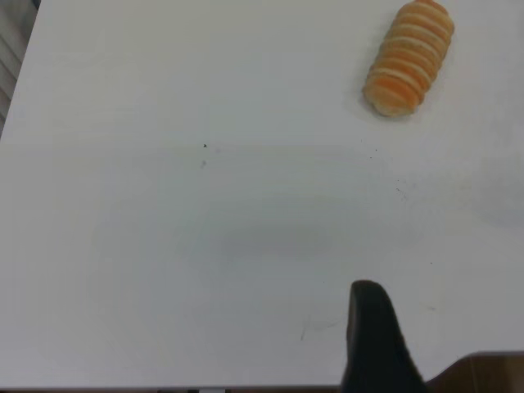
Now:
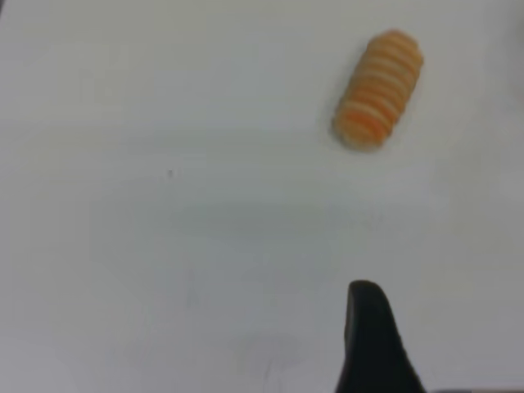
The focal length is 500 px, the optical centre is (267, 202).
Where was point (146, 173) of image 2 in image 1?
[180, 146]
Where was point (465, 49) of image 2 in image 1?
[497, 16]
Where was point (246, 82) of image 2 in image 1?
[276, 57]
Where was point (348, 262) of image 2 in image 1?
[382, 227]
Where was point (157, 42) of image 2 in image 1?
[188, 22]
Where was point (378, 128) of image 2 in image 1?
[411, 94]
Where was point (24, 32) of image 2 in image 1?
[62, 18]
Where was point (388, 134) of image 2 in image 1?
[421, 100]
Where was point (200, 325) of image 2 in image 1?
[236, 289]
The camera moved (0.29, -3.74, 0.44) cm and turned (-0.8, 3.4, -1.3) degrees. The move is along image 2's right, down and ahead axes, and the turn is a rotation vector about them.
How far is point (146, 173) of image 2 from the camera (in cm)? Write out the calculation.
Same point in image 1: (180, 146)
Lens distortion: small
Without the rotation = (180, 146) rotated by (0.8, -3.4, 1.3) degrees = (150, 136)
Disparity in y = 136 - 173 = -37 px
Pixels from centre = 136 - 202 = -66 px
Depth = (focal length * move down - pixels from centre * move ahead) / disparity = (500 * (-3.74) - (-66) * 0.44) / (-37) = (-1870 - (-29.04)) / (-37) = -1840.96 / (-37) = 49.8 cm
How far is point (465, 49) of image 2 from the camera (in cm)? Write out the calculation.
Same point in image 1: (497, 16)
Lens distortion: small
Without the rotation = (497, 16) rotated by (0.8, -3.4, 1.3) degrees = (467, 18)
Disparity in y = 18 - 49 = -31 px
Pixels from centre = 18 - 202 = -184 px
Depth = (focal length * move down - pixels from centre * move ahead) / disparity = (500 * (-3.74) - (-184) * 0.44) / (-31) = (-1870 - (-80.96)) / (-31) = -1789.04 / (-31) = 57.7 cm
